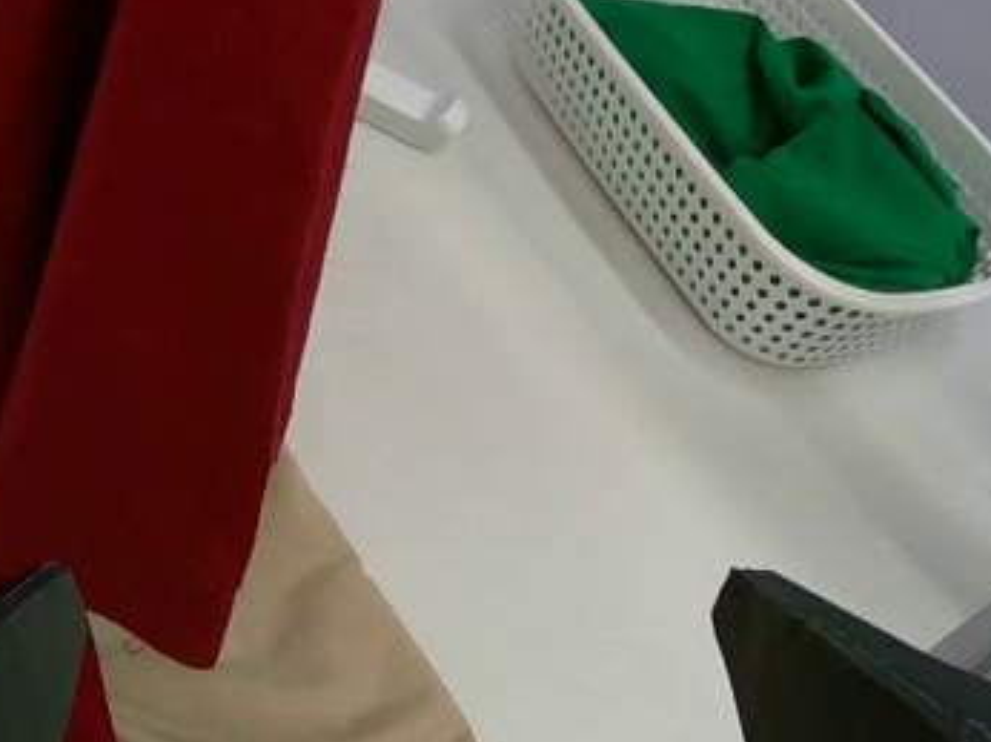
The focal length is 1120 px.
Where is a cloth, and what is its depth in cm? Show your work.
Location: (846, 184)
Edges: (666, 4), (947, 286)
Size in the image = √((947 - 666)² + (286 - 4)²) = 398 px
Physical size ≈ 23.1 cm
Depth = focal length × physical size / size in the image = 1120 × 23.1 / 398 = 65.0 cm
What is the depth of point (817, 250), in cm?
60.2
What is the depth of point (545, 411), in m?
0.567
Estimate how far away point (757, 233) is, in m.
0.562
